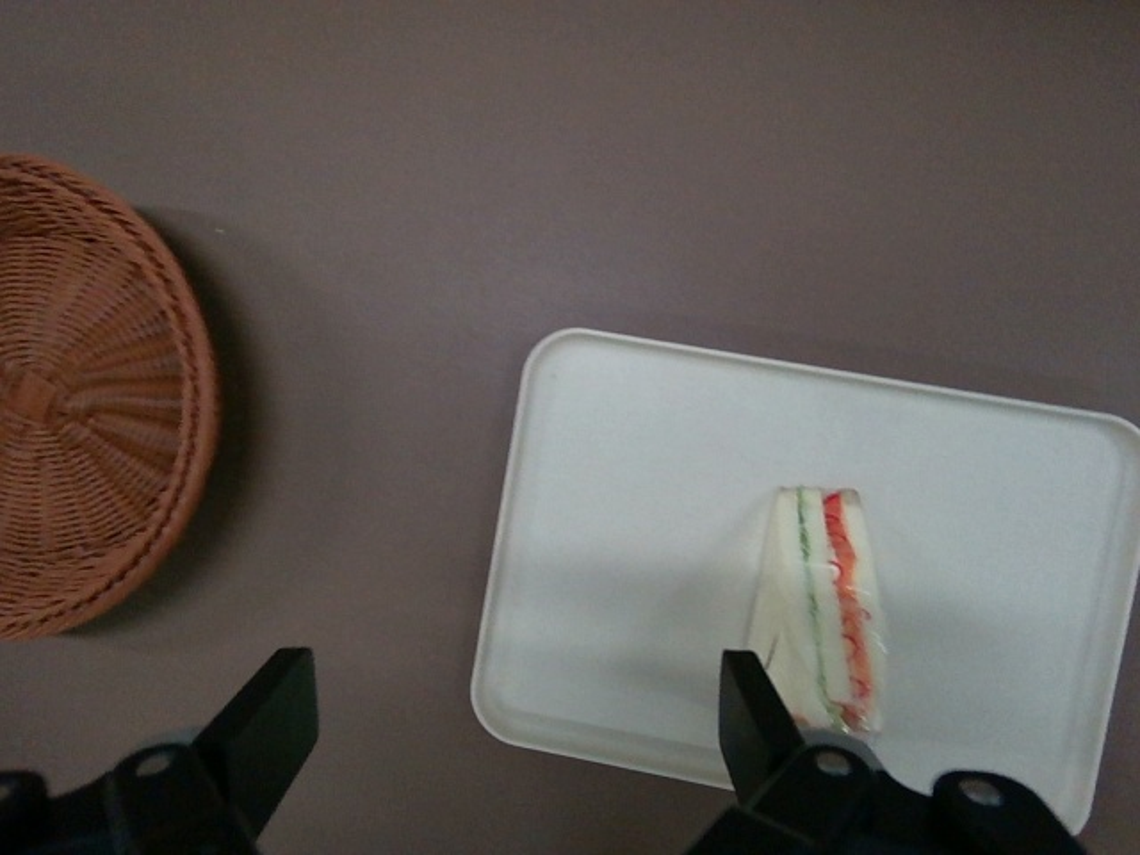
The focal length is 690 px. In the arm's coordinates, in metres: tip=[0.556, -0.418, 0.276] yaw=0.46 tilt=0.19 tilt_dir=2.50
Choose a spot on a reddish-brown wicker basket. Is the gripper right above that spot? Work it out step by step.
Reddish-brown wicker basket: at (88, 464)
Where the gripper would land: (592, 522)
Error right in the image ≈ -0.328 m
Error up in the image ≈ 0.039 m
Image right, in the arm's axes = (cos(yaw), sin(yaw)) = (cos(0.46), sin(0.46)) = (0.896, 0.444)
Image up, in the arm's axes = (-sin(yaw), cos(yaw)) = (-0.444, 0.896)
Move = error right × image right + error up × image up = -0.328 × (0.896, 0.444) + 0.039 × (-0.444, 0.896) = (-0.311, -0.111) m
Goal = tip + move = (0.556, -0.418) + (-0.311, -0.111) = (0.245, -0.529) m
Distance to move = √((-0.311)² + (-0.111)²) = 0.330 m
Lined up (within 0.02 m)? 0.330 ≥ 0.02, so no
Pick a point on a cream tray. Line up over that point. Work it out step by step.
Cream tray: at (626, 535)
Where the gripper would land: (592, 522)
Error right in the image ≈ 0.021 m
Error up in the image ≈ -0.008 m
Image right, in the arm's axes = (cos(yaw), sin(yaw)) = (cos(0.46), sin(0.46)) = (0.896, 0.444)
Image up, in the arm's axes = (-sin(yaw), cos(yaw)) = (-0.444, 0.896)
Move = error right × image right + error up × image up = 0.021 × (0.896, 0.444) + (-0.008) × (-0.444, 0.896) = (0.022, 0.002) m
Goal = tip + move = (0.556, -0.418) + (0.022, 0.002) = (0.578, -0.416) m
Distance to move = √(0.022² + 0.002²) = 0.022 m
Lined up already (within 0.02 m)? 0.022 ≥ 0.02, so no
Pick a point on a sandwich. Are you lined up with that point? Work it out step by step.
Sandwich: at (830, 606)
Where the gripper would land: (592, 522)
Error right in the image ≈ 0.132 m
Error up in the image ≈ -0.038 m
Image right, in the arm's axes = (cos(yaw), sin(yaw)) = (cos(0.46), sin(0.46)) = (0.896, 0.444)
Image up, in the arm's axes = (-sin(yaw), cos(yaw)) = (-0.444, 0.896)
Move = error right × image right + error up × image up = 0.132 × (0.896, 0.444) + (-0.038) × (-0.444, 0.896) = (0.135, 0.025) m
Goal = tip + move = (0.556, -0.418) + (0.135, 0.025) = (0.691, -0.393) m
Distance to move = √(0.135² + 0.025²) = 0.137 m
Lined up (within 0.02 m)? 0.137 ≥ 0.02, so no
